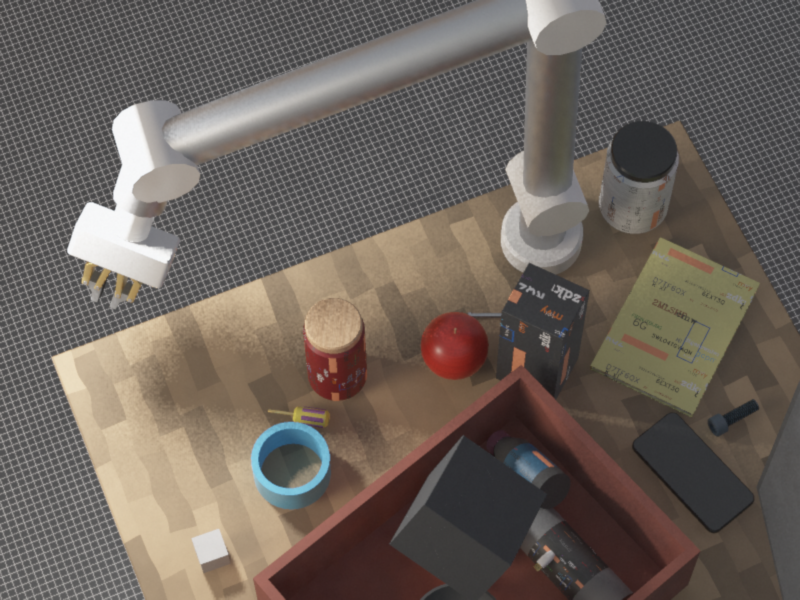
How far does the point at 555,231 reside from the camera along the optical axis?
2.576 meters

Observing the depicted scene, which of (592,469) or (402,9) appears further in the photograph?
(402,9)

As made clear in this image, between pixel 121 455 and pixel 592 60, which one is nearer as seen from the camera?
pixel 121 455

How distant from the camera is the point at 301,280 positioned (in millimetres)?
2667

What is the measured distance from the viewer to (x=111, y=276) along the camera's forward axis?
3.642 meters

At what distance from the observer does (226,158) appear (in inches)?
147.30

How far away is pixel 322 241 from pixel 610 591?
1370 mm

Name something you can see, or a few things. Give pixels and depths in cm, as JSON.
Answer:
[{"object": "phone", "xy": [693, 472], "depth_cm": 254.4}, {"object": "bolt", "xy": [731, 417], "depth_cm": 256.3}]

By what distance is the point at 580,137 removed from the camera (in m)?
3.756

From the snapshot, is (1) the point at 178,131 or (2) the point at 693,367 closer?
(1) the point at 178,131

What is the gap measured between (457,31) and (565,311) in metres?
0.395

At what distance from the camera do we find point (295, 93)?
2257 mm

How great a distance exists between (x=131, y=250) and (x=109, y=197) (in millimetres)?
1340

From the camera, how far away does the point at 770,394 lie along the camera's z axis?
2.596m

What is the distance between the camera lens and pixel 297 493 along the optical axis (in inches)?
98.13

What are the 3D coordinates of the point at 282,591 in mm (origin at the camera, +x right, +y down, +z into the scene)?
(-134, 333, 2443)

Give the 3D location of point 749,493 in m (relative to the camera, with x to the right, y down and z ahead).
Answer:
(0.414, 0.229, 2.532)

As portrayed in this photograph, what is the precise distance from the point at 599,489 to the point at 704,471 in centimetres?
13.9
